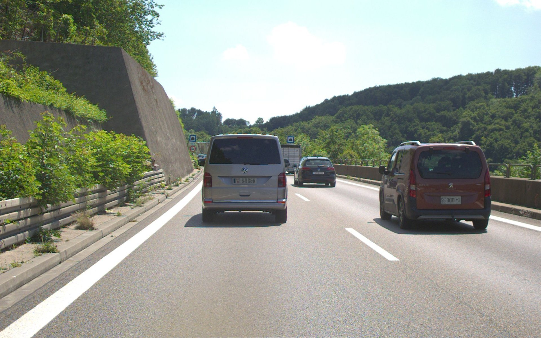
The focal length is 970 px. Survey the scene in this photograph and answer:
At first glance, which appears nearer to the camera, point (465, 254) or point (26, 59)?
point (465, 254)

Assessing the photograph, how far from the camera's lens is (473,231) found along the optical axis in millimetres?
19851

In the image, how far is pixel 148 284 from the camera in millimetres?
11295

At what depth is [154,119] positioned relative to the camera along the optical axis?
42.1 meters

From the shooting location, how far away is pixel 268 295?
10360mm

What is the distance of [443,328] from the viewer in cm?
858

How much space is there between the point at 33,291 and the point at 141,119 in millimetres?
29195

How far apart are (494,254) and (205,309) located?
7040 mm

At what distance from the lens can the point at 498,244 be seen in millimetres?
16916

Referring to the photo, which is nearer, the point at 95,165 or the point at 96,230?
the point at 96,230

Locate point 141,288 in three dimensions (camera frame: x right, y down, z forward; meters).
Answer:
(-1.43, 1.38, 10.88)

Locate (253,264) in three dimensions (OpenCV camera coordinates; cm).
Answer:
(-22, 136, 1342)

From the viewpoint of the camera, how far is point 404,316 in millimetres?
9184

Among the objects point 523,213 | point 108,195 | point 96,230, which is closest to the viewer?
point 96,230

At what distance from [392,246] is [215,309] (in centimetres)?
732

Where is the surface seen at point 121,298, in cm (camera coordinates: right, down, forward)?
(-155, 139, 1014)

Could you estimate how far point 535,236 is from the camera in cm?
1863

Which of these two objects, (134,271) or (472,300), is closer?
(472,300)

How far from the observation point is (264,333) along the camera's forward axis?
27.0ft

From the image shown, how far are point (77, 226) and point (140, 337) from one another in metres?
10.2

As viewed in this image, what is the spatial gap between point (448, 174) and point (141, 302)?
10103 millimetres

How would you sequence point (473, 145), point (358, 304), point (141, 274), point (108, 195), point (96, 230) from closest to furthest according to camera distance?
1. point (358, 304)
2. point (141, 274)
3. point (96, 230)
4. point (473, 145)
5. point (108, 195)

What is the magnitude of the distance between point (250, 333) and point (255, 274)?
411 centimetres
